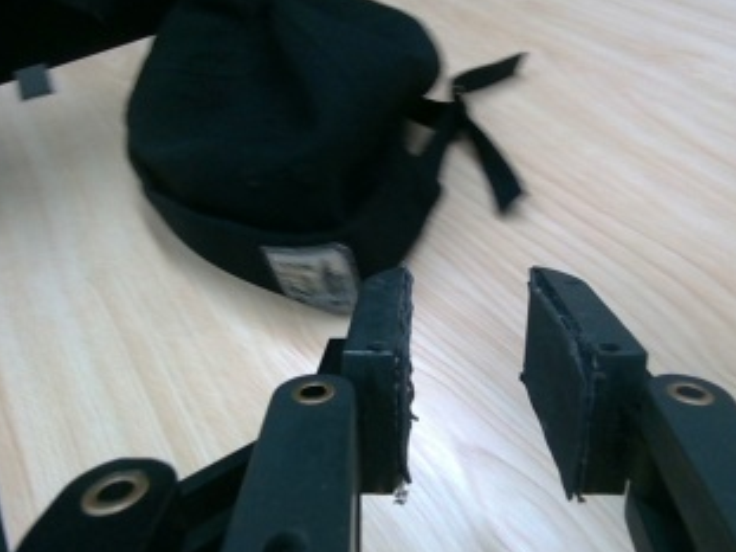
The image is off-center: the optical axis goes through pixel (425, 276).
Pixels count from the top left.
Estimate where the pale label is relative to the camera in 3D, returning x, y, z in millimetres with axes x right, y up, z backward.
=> (-44, 0, -201)
